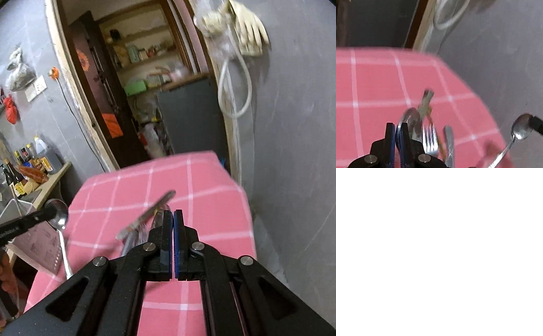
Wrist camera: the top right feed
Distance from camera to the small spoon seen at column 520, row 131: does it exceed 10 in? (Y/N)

N

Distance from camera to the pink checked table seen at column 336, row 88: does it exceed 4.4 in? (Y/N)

Y

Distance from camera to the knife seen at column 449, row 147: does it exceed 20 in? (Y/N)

N

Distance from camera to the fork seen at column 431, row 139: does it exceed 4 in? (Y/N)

Y

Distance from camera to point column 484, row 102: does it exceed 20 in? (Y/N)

Y

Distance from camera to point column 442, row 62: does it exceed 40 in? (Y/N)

N

